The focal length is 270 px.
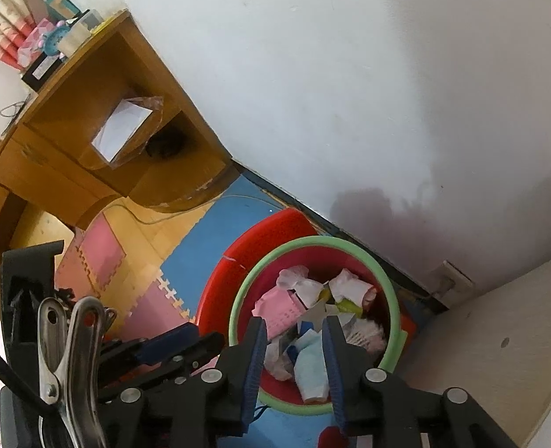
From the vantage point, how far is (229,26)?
0.320m

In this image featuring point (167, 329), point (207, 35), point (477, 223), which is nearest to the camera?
point (477, 223)

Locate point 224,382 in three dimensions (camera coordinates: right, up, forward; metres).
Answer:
(-0.017, -0.048, 0.073)

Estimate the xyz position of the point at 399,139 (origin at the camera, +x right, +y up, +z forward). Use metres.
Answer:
(0.148, 0.107, 0.297)

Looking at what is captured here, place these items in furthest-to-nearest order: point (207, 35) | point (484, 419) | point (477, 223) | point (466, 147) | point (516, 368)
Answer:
1. point (207, 35)
2. point (477, 223)
3. point (466, 147)
4. point (516, 368)
5. point (484, 419)

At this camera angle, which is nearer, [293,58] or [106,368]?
[106,368]

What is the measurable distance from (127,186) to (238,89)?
3.023ft

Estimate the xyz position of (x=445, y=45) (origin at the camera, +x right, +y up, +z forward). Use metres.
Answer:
(0.129, 0.149, 0.150)

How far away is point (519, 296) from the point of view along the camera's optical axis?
0.677 feet

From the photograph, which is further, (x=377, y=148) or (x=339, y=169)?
(x=339, y=169)

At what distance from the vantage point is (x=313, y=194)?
27.83 inches

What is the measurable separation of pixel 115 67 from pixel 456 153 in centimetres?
109.2

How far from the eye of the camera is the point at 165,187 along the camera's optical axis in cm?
112.3

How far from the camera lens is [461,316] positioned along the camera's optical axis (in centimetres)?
38.7

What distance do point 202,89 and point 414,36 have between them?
566 millimetres

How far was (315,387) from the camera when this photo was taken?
1.020ft

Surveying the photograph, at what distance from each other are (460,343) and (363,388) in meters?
0.362

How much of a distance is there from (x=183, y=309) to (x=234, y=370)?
39.43 inches

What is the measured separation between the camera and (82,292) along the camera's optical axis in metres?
1.252

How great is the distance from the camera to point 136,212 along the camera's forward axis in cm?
128.8

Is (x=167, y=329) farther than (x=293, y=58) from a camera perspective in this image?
Yes

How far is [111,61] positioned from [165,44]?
459mm

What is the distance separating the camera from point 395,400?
59mm
